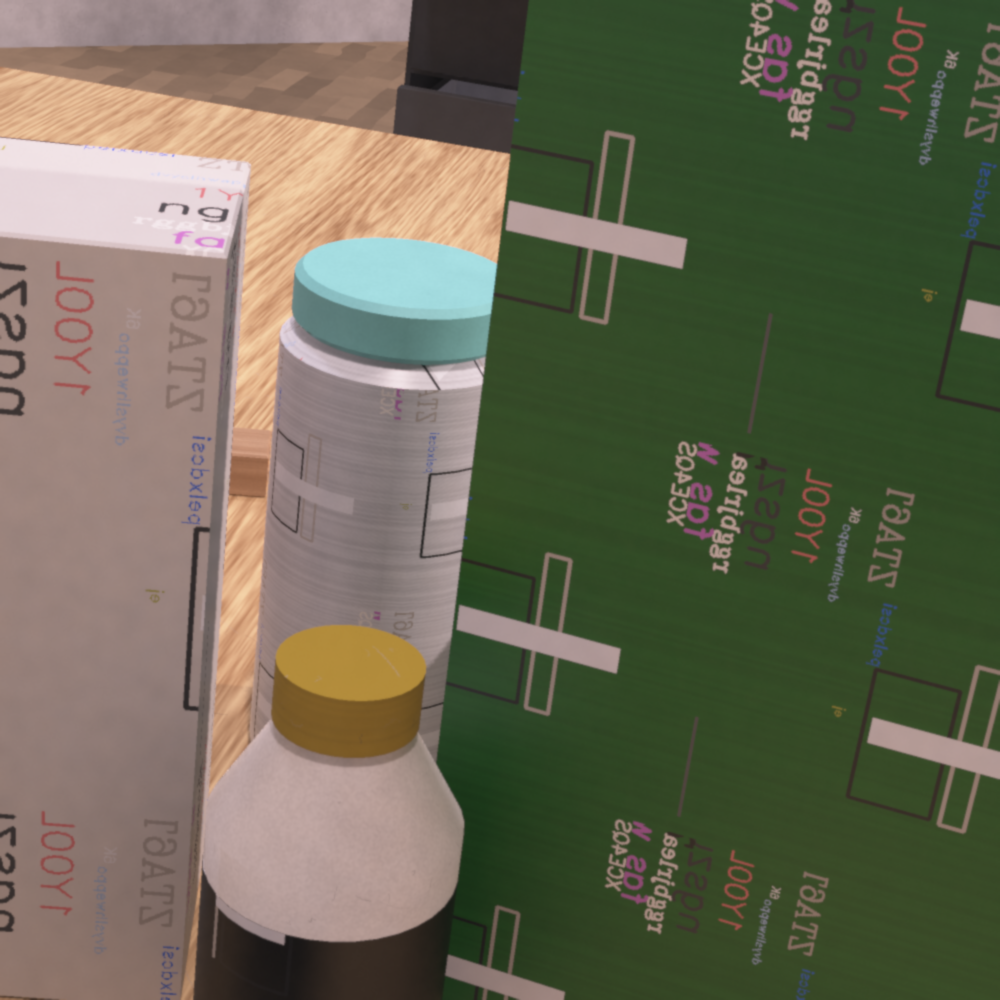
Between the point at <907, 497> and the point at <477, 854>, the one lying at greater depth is the point at <477, 854>.
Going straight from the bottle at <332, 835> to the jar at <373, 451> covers 14.5 centimetres.
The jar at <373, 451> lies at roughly 51.9 centimetres from the camera.
